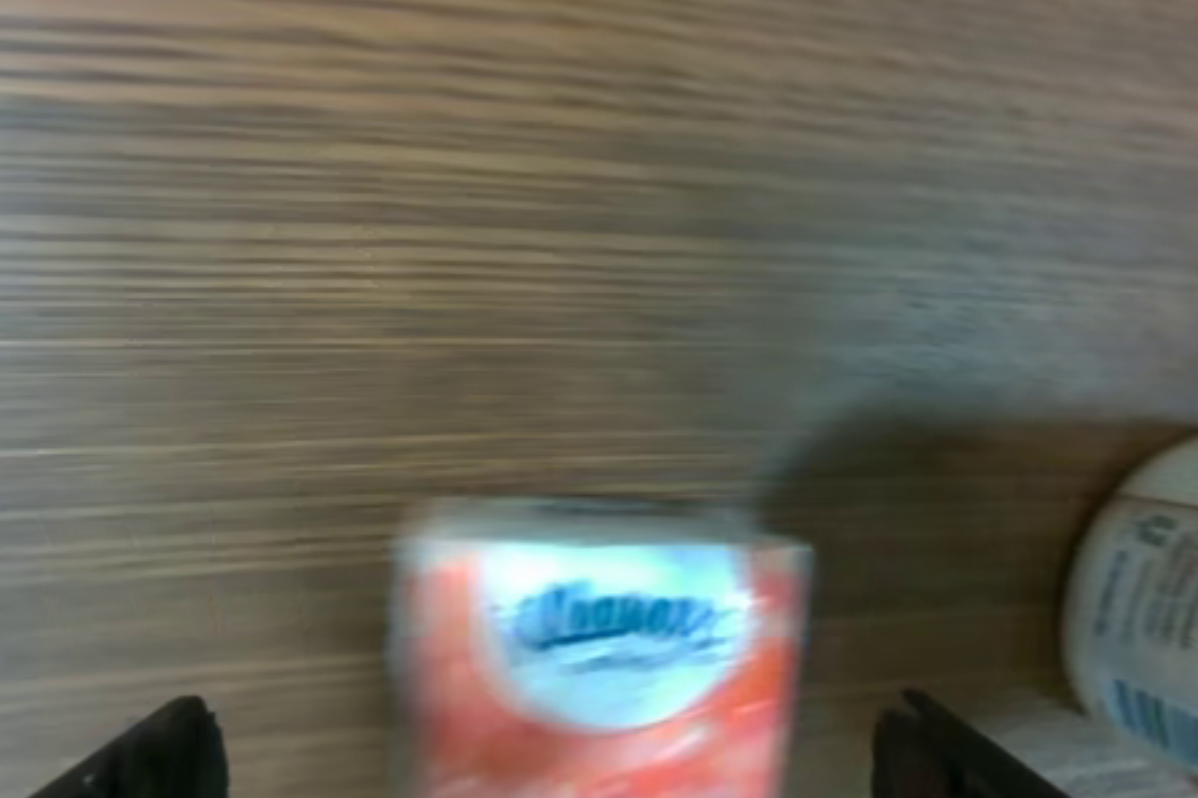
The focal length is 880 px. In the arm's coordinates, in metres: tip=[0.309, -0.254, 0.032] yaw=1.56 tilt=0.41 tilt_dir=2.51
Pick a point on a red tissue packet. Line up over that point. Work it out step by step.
Red tissue packet: at (594, 702)
Where the gripper would land: (515, 681)
Error right in the image ≈ 0.010 m
Error up in the image ≈ -0.003 m
Image right, in the arm's axes = (cos(yaw), sin(yaw)) = (cos(1.56), sin(1.56)) = (0.011, 1.000)
Image up, in the arm's axes = (-sin(yaw), cos(yaw)) = (-1.000, 0.011)
Move = error right × image right + error up × image up = 0.010 × (0.011, 1.000) + (-0.003) × (-1.000, 0.011) = (0.003, 0.010) m
Goal = tip + move = (0.309, -0.254) + (0.003, 0.010) = (0.312, -0.244) m
Length of the move = √(0.003² + 0.010²) = 0.010 m
Lined up before moving (within 0.02 m)? 0.010 < 0.02, so yes
